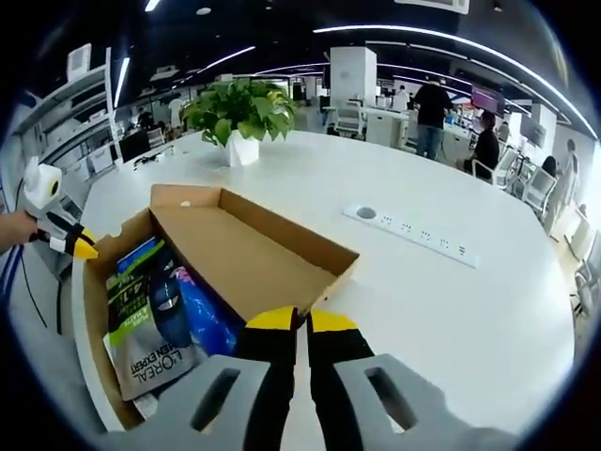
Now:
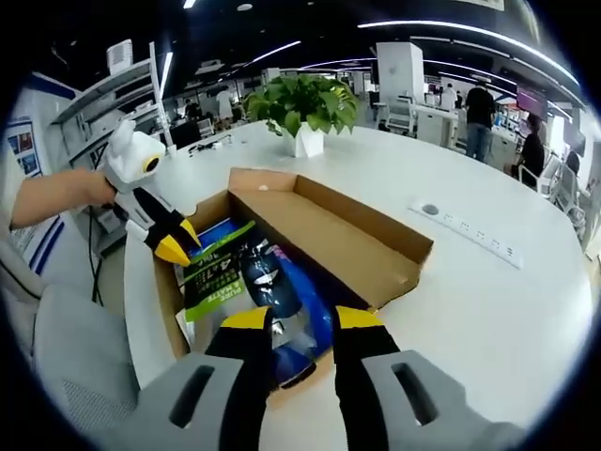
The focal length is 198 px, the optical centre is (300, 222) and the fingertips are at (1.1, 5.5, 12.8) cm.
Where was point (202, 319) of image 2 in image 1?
[121, 344]
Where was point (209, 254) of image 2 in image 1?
[127, 275]
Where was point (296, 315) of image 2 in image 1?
[190, 346]
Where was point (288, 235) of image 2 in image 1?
[190, 256]
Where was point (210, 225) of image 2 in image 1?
[138, 244]
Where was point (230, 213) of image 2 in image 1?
[154, 232]
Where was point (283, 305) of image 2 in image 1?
[180, 334]
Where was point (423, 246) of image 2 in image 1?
[345, 258]
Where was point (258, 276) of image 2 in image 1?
[162, 302]
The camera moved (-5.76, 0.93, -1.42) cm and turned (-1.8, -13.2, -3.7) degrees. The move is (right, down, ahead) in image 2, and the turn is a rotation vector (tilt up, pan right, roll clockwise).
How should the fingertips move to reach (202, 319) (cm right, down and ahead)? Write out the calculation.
Match in image 1: (121, 344)
Lens distortion: too large to triangulate
Depth by eye ≈ 15.5 cm
Right of the camera ≈ -9.3 cm
Down from the camera ≈ 9.3 cm
From the fingertips = (right, down, depth) − fingertips = (-9.3, 9.3, 15.5) − (1.1, 5.5, 12.8) = (-10.4, 3.8, 2.7) cm
If I closed now, would that point be between the fingertips? no
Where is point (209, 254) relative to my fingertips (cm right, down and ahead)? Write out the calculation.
Match in image 1: (127, 275)
Lens distortion: too large to triangulate
Depth by eye ≈ 22.6 cm
Right of the camera ≈ -11.3 cm
Down from the camera ≈ 4.0 cm
From the fingertips = (right, down, depth) − fingertips = (-11.3, 4.0, 22.6) − (1.1, 5.5, 12.8) = (-12.4, -1.5, 9.8) cm
If I closed now, would that point be between the fingertips? no
